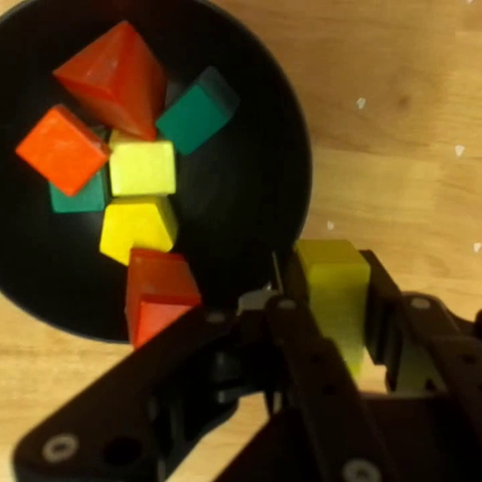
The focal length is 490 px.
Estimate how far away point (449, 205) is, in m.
0.323
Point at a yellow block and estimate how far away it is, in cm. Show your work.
Pixel: (141, 158)
Opposite edges: (141, 139), (143, 194)
Size in the image = sqrt((143 - 141)^2 + (194 - 139)^2) = 55 px
Physical size: about 2.8 cm
Depth = focal length * physical size / size in the image = 490 * 2.8 / 55 = 24.9 cm
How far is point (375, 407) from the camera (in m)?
0.092
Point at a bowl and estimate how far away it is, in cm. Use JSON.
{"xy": [239, 199], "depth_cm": 29.1}
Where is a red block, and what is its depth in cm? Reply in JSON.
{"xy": [162, 296], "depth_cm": 21.6}
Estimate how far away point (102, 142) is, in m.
0.233
